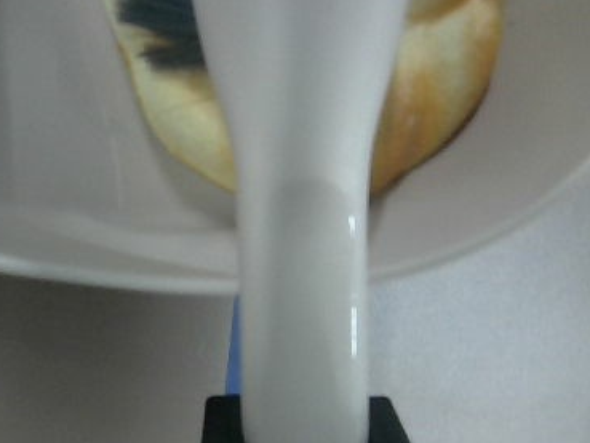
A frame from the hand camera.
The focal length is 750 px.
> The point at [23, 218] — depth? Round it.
approximately 19 cm
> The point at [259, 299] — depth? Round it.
approximately 14 cm
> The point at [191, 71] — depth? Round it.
approximately 19 cm
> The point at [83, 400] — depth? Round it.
approximately 21 cm
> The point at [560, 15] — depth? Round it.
approximately 19 cm
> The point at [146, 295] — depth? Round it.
approximately 21 cm
